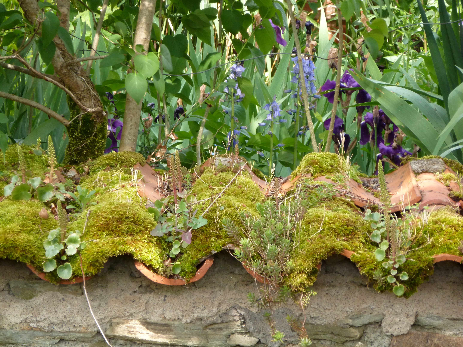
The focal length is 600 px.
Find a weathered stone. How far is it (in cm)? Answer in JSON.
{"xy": [40, 289], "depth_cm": 119.1}
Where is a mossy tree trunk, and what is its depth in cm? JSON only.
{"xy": [84, 136], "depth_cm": 161.8}
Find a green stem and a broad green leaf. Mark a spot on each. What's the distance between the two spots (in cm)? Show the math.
Green stem: at (295, 134), depth ≈ 171.9 cm
Broad green leaf: at (401, 113), depth ≈ 159.3 cm
Difference in the image plane ≈ 27.3 cm
Depth difference = 171.9 - 159.3 = 12.6 cm
Distance = √(difference in the image plane² + depth difference²) = √(27.3² + 12.6²) = 30.1 cm
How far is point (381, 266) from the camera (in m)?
1.142
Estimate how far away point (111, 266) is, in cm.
120.4
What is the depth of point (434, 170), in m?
1.491
